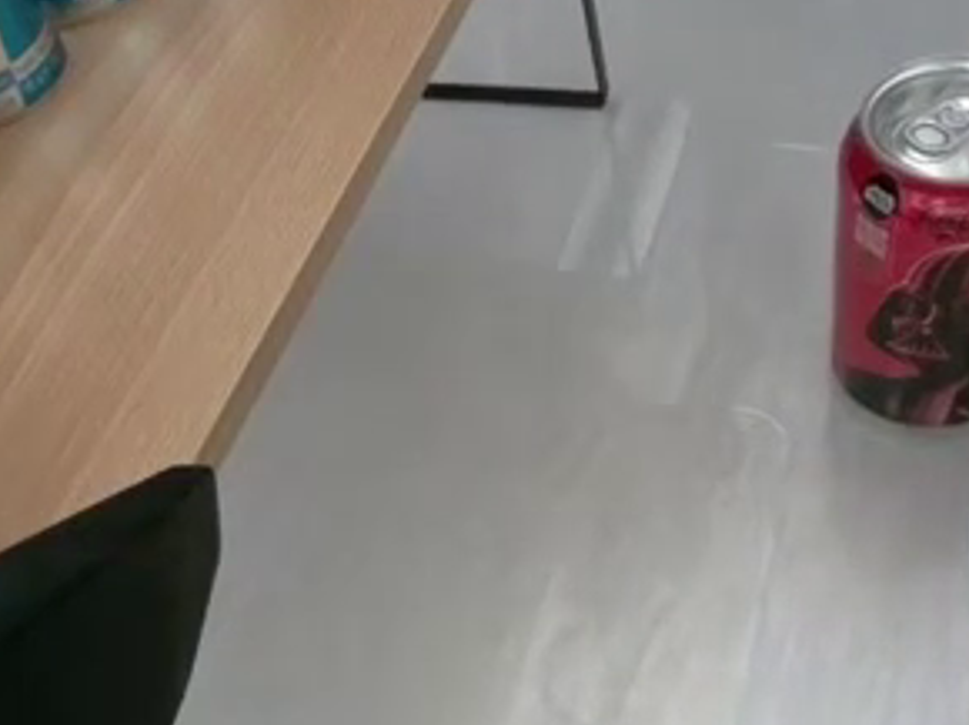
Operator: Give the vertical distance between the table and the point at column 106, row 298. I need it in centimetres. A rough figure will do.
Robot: 15 centimeters
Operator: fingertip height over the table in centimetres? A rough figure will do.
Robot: 25 centimeters
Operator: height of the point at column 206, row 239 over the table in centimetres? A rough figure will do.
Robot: 15 centimeters
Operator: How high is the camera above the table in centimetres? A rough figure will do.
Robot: 35 centimeters
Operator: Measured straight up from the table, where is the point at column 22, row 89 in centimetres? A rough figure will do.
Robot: 16 centimeters
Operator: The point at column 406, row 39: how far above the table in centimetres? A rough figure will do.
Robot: 15 centimeters
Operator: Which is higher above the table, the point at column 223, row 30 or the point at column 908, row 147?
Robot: the point at column 223, row 30
